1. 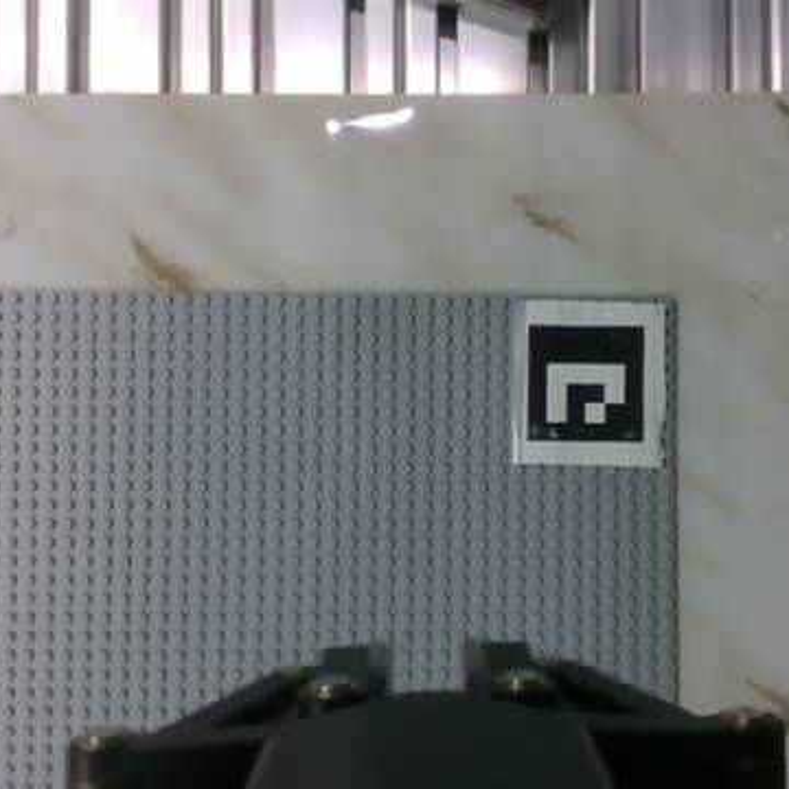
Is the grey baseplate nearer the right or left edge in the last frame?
left

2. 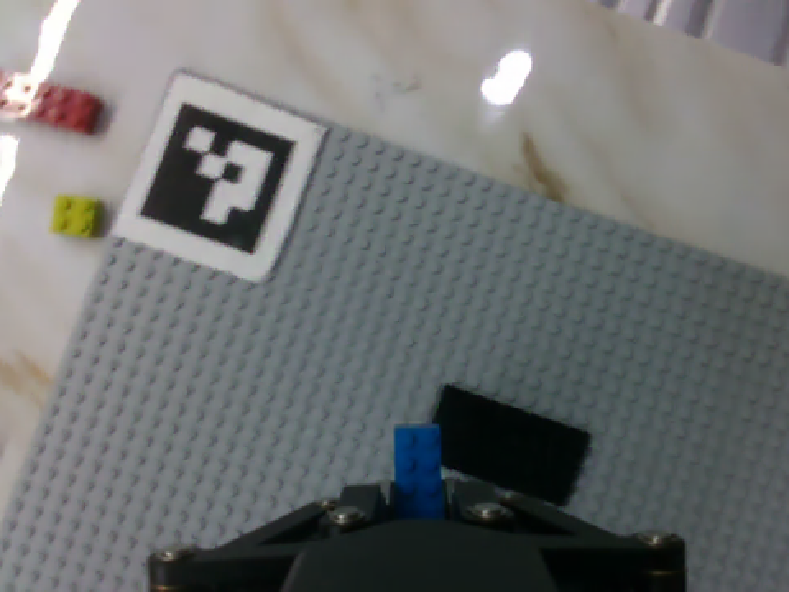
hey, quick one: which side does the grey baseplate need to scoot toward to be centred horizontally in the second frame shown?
right

